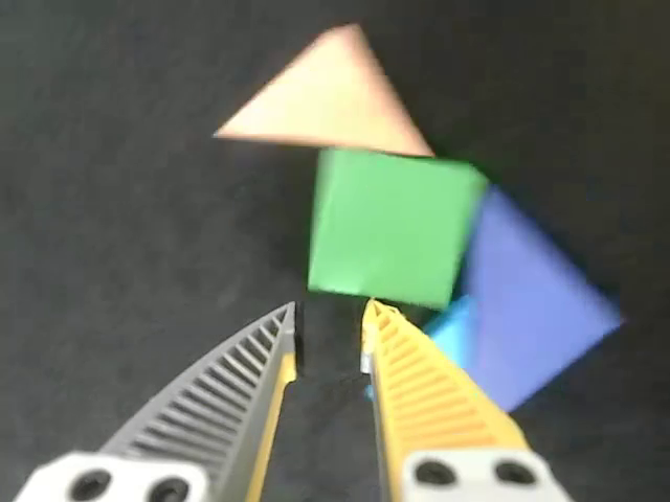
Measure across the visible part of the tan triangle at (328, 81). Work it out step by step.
True size ≈ 2.6 cm
Endpoints: (323, 145), (333, 28)
Size in the image = √((333 - 323)² + (145 - 28)²) = 117 px
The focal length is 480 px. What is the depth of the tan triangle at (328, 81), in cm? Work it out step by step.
Depth = focal length × true size / size in the image = 480 × 2.6 / 117 = 10.7 cm
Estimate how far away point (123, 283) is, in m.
0.133
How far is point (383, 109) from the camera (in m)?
0.109
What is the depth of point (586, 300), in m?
0.115
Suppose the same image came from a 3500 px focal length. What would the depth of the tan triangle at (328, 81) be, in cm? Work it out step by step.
Depth = focal length × true size / size in the image = 3500 × 2.6 / 117 = 77.8 cm
